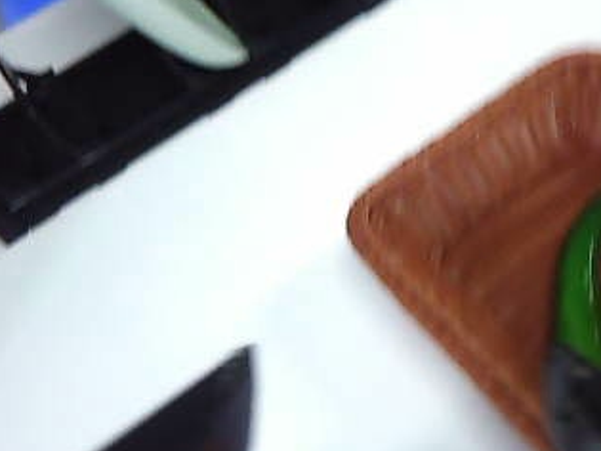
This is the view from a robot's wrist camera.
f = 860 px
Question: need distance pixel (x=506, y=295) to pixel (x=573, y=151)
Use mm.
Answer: approx. 102 mm

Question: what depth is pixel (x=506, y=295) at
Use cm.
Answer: approx. 47.5 cm

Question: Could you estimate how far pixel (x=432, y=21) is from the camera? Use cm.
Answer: approx. 63.0 cm

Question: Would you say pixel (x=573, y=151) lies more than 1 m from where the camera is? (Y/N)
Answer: N

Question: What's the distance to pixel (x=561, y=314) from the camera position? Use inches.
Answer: approx. 17.6 in

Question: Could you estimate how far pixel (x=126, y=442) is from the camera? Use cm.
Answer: approx. 10.2 cm

